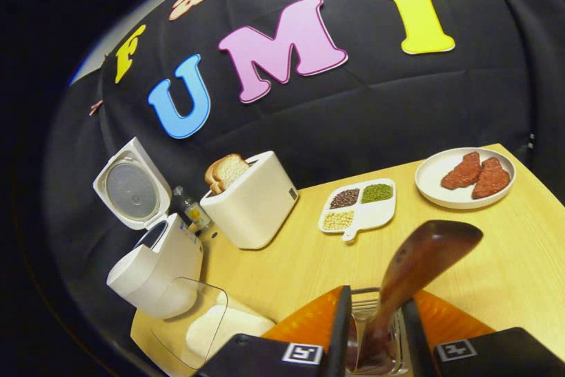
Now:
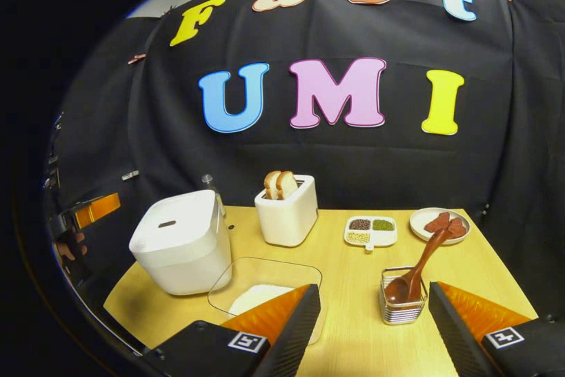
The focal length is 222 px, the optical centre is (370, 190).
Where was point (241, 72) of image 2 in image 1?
[177, 73]
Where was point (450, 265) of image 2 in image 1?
[490, 250]
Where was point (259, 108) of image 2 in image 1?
[205, 98]
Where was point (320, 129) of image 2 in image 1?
[275, 93]
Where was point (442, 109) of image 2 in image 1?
[422, 23]
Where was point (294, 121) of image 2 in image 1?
[244, 96]
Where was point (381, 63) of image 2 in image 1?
[317, 0]
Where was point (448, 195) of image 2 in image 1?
[477, 128]
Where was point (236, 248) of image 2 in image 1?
[210, 261]
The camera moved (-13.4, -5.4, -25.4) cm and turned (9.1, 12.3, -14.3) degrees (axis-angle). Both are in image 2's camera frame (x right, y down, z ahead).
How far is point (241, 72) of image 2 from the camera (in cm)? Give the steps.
In image 1: (177, 73)
Lens distortion: too large to triangulate
Estimated depth ≈ 64.8 cm
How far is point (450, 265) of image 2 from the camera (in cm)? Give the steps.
In image 1: (490, 250)
Lens distortion: too large to triangulate
Estimated depth ≈ 52.9 cm
